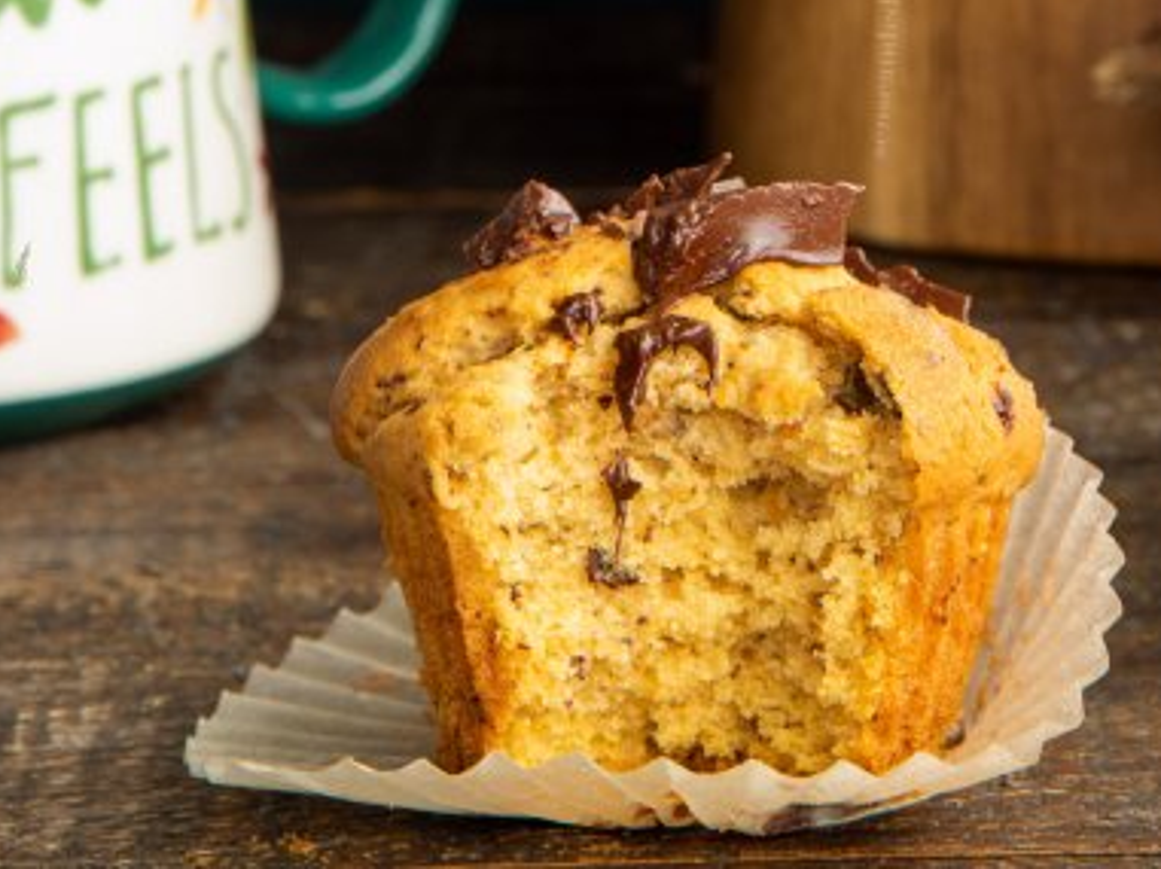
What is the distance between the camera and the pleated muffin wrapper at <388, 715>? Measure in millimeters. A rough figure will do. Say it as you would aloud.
Five hundred twenty-seven millimetres
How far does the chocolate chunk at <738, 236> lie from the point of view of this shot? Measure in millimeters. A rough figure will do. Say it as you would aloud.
Five hundred one millimetres
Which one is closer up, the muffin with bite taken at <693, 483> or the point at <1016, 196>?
The muffin with bite taken at <693, 483>
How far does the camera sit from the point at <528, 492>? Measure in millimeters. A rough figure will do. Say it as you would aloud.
Four hundred ninety-seven millimetres
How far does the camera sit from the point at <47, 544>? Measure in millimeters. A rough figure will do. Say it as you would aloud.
Five hundred eighty-seven millimetres
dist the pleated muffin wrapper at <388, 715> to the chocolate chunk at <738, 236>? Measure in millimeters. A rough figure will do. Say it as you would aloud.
Sixty-eight millimetres
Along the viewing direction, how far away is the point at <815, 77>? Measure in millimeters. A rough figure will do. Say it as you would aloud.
Six hundred eighty-one millimetres
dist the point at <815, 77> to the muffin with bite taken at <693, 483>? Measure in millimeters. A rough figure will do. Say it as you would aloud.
One hundred eighty-six millimetres
